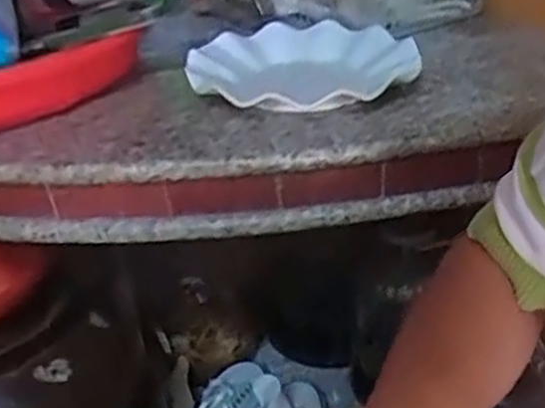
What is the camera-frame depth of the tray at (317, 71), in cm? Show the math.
Edges: (184, 71), (421, 60)
True span across the view ≈ 19.7 cm
Span in the image = √((421 - 184)² + (71 - 60)²) = 237 px
Focal length ≈ 760 px
Distance = focal length × true span / span in the image = 760 × 19.7 / 237 = 63.2 cm
